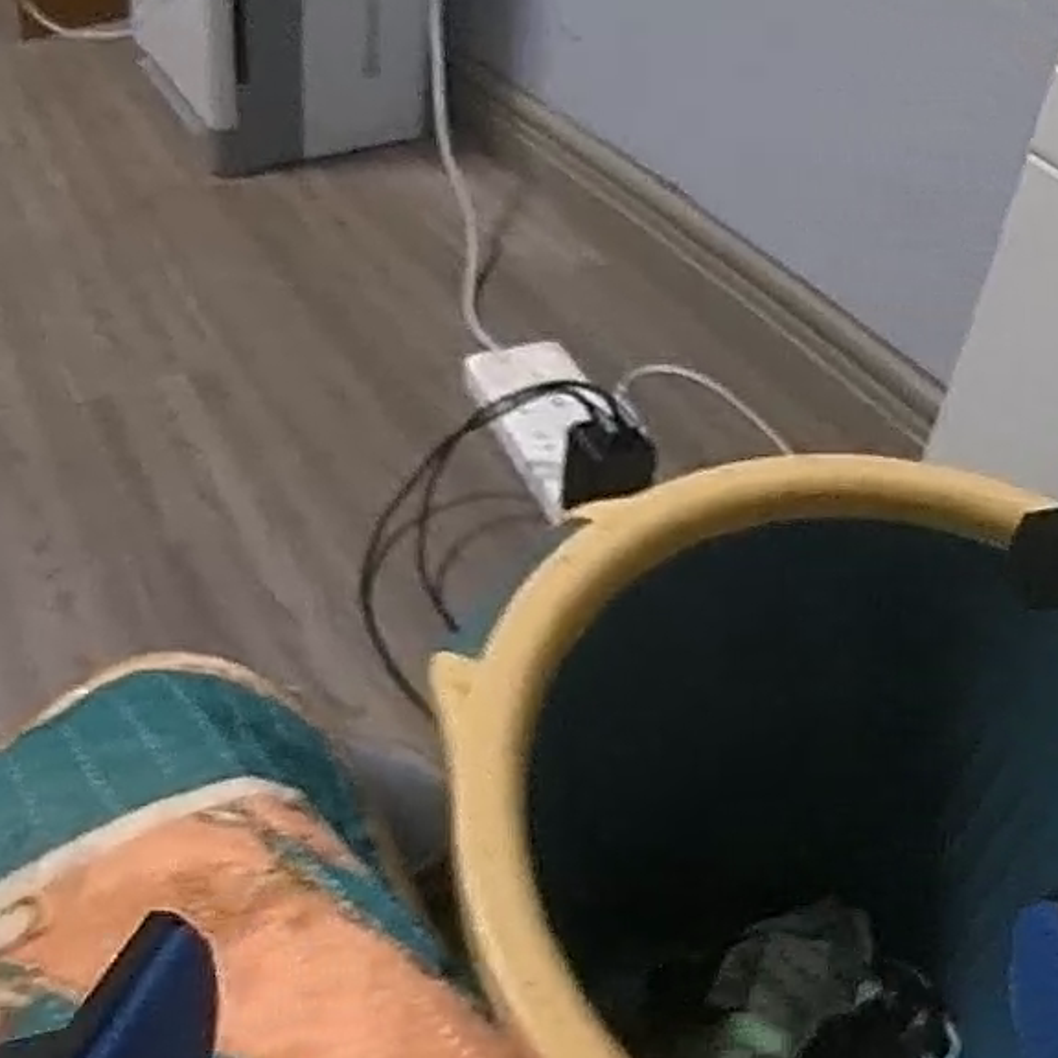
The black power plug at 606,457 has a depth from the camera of 63.0 cm.
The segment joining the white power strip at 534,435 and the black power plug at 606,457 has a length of 11.4 cm.
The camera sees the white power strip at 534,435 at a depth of 73.0 cm.
